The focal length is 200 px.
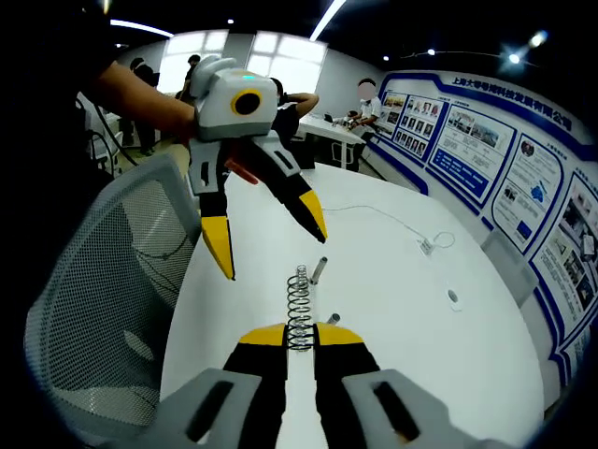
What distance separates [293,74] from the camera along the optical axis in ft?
11.126

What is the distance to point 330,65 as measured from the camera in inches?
128.90

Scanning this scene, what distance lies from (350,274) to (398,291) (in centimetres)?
11.3

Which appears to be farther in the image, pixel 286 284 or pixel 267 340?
pixel 286 284

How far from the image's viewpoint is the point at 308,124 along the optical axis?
1957mm

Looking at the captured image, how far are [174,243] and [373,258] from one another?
416 millimetres

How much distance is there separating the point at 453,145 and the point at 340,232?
8.604ft

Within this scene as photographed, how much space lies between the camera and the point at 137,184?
8.66 inches

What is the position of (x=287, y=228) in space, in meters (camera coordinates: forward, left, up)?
(0.430, 0.033, 0.006)

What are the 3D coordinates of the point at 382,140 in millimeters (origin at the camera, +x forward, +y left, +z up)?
(3595, -1690, 1904)

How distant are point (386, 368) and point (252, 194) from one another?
48.9 cm

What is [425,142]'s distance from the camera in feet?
7.866

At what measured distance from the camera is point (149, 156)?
7.413 ft

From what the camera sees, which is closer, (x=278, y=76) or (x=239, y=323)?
(x=239, y=323)

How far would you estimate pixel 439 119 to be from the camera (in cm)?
203.3

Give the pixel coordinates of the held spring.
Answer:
(300, 308)

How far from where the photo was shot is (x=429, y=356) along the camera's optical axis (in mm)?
245

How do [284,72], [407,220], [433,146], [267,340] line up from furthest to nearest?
1. [284,72]
2. [433,146]
3. [407,220]
4. [267,340]
